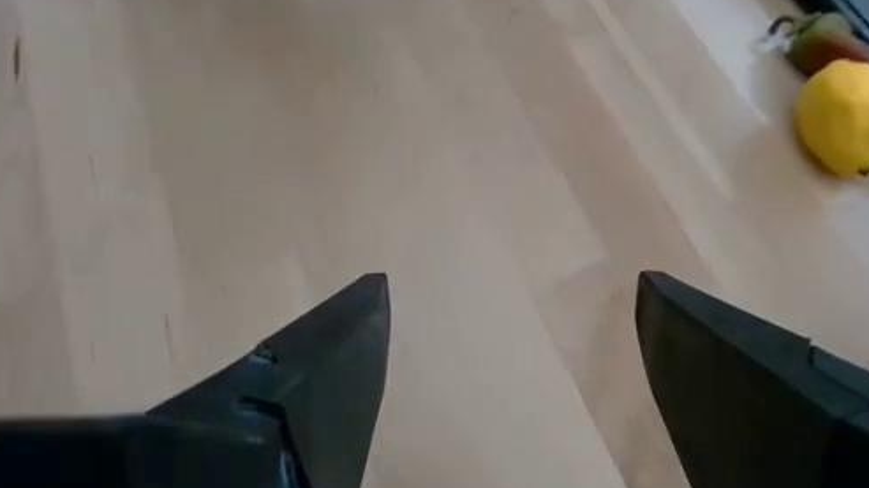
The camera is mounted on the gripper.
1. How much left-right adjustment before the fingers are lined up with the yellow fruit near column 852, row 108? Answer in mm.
202 millimeters to the right.
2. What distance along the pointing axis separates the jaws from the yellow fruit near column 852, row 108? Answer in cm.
Roughly 20.9 centimeters.
